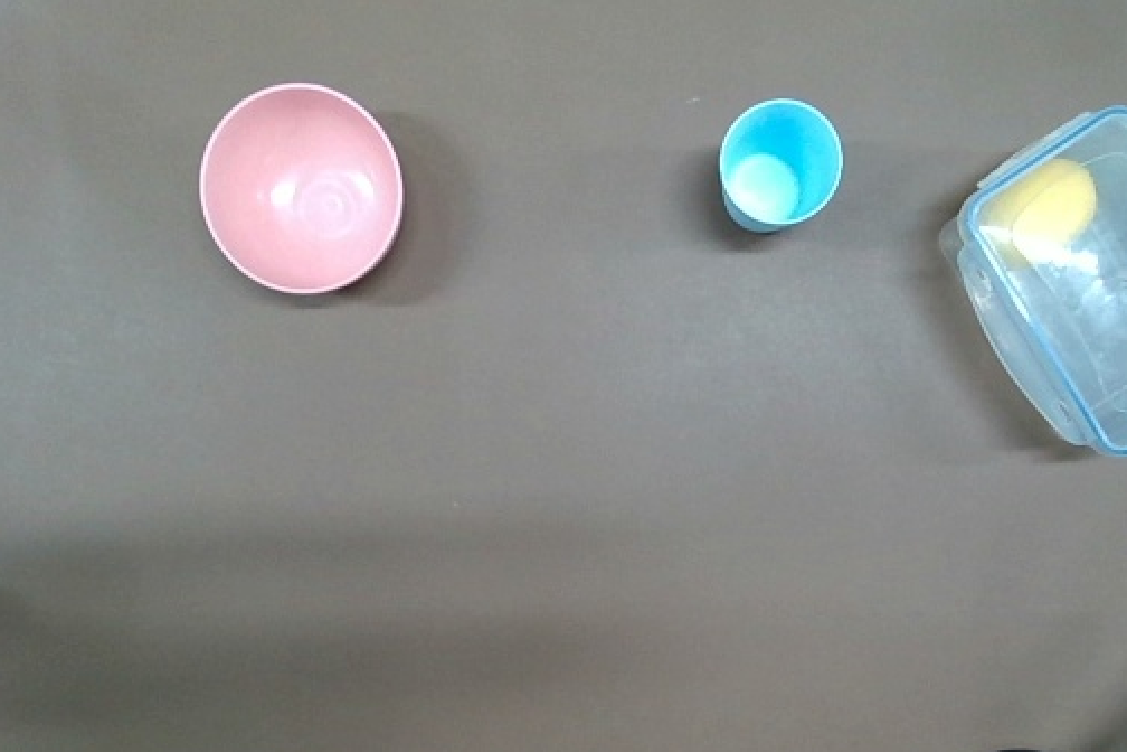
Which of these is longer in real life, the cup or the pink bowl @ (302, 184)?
the pink bowl

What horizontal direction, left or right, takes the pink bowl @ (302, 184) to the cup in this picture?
right

